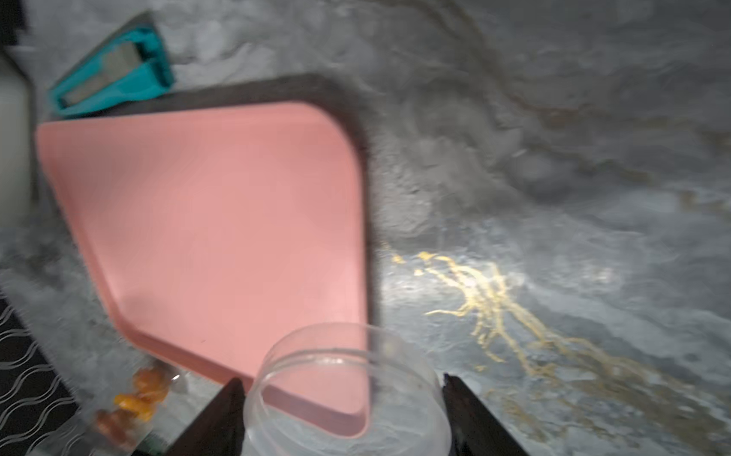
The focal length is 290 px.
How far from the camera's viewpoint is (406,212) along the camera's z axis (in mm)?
149

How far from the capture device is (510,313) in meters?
0.148

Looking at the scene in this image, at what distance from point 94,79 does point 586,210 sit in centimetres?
29.6

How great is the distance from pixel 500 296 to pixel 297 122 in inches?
5.19

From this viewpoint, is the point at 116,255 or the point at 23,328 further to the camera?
the point at 23,328

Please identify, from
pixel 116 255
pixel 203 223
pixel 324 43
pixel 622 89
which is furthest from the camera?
pixel 116 255

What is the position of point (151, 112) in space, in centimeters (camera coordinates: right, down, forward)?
(-14.7, -7.4, 18.8)

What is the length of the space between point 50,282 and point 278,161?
0.458 metres

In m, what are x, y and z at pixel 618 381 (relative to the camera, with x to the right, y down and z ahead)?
(0.116, 0.067, 0.141)

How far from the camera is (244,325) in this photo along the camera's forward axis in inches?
9.05

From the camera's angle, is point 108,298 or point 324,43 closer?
point 324,43

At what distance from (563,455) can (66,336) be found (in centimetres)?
64.1

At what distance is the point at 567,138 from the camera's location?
11.6 cm

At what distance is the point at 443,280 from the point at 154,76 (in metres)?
0.197

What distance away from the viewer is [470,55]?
0.117 metres

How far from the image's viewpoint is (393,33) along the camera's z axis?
0.124 metres

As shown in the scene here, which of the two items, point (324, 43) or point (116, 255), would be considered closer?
point (324, 43)

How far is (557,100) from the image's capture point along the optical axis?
0.371 ft

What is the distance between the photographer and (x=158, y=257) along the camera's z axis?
0.242 m

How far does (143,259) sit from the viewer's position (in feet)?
0.827

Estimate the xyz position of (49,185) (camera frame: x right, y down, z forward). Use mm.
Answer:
(-332, -41, 278)

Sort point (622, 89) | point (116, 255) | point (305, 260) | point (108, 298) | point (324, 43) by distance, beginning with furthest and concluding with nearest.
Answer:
point (108, 298), point (116, 255), point (305, 260), point (324, 43), point (622, 89)

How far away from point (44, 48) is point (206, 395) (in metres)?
0.331
